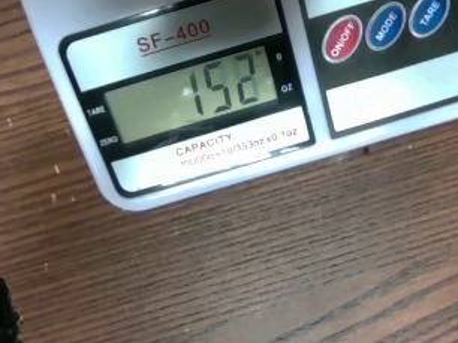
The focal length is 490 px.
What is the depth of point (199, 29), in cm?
14.8
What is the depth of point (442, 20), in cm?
15.4
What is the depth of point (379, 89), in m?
0.16
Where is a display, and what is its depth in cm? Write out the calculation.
Position in the image: (223, 86)
Opposite edges: (114, 119), (270, 71)
Apparent size = √((270 − 114)² + (119 − 71)²) = 163 px
Actual size ≈ 5.2 cm
Depth = focal length × actual size / apparent size = 490 × 5.2 / 163 = 15.6 cm
